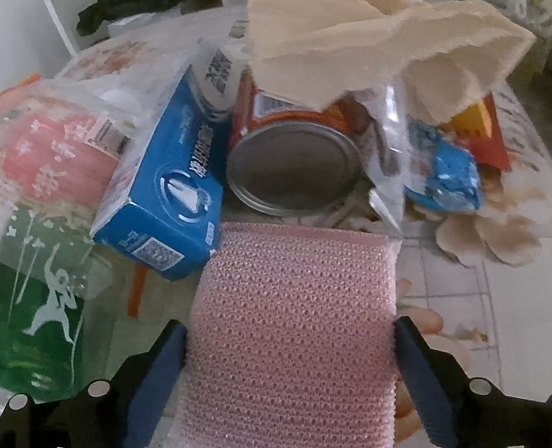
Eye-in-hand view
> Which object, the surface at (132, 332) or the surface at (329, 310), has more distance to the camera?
the surface at (132, 332)
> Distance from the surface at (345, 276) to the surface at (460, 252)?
75 mm
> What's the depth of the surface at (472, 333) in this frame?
123 mm
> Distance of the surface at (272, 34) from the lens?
108 mm
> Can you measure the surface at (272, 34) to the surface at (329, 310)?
110 mm
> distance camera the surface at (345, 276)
123 mm
